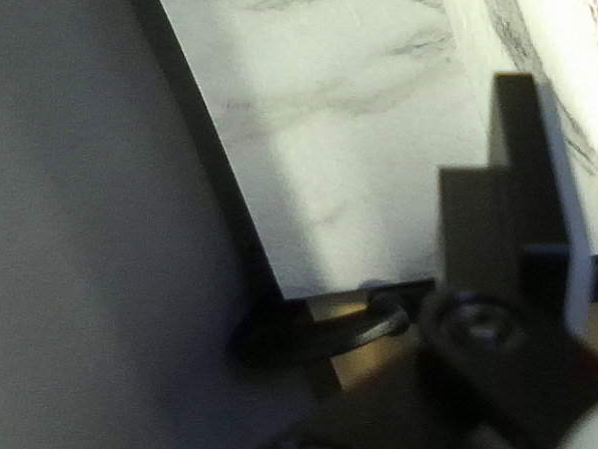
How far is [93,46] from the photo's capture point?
59.9cm

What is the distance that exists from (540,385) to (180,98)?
54.7 centimetres

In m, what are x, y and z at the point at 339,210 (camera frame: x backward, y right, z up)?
(-0.633, 0.024, 0.008)

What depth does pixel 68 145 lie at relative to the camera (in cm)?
57.5

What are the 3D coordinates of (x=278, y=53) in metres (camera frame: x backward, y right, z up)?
(-0.594, -0.010, 0.093)

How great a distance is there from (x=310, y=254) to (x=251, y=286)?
0.164 ft

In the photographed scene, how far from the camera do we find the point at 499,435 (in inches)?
4.03

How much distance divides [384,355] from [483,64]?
0.208 meters

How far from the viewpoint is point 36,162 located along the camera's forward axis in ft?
1.821

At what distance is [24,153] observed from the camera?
0.548 m

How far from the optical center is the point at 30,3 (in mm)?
562

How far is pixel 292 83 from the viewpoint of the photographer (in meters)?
0.601

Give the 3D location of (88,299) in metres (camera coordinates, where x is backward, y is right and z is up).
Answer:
(-0.577, -0.106, -0.037)

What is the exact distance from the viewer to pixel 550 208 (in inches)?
4.57

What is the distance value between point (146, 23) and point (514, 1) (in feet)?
0.683

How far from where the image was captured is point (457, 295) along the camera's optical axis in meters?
0.111

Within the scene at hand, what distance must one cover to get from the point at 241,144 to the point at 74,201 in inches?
4.16
